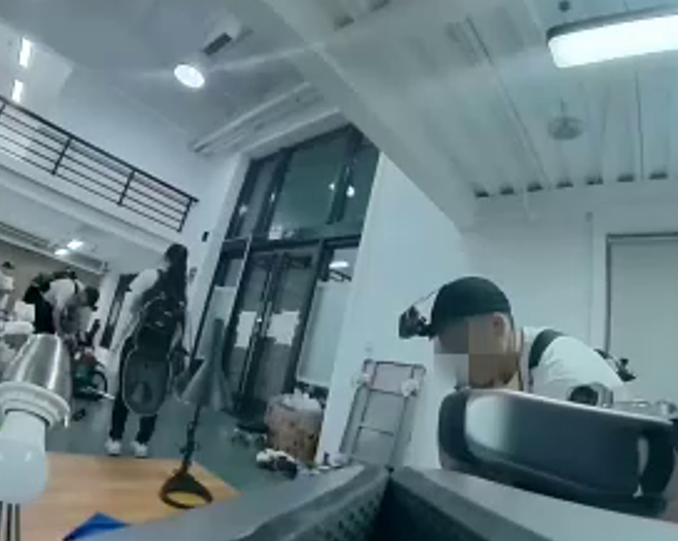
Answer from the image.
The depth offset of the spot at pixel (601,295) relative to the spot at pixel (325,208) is -2.74 meters.
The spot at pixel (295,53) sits 1.64 meters from the camera.
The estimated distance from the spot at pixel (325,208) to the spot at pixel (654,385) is 4.04 meters.
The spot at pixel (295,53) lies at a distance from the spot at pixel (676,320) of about 2.73 meters.
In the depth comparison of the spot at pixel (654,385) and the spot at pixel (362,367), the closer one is the spot at pixel (654,385).
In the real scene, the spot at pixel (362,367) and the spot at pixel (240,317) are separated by 2.58 meters, point to point.
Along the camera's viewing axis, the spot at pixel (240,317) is 5.16 meters out.
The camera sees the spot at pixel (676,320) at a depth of 1.85 meters.
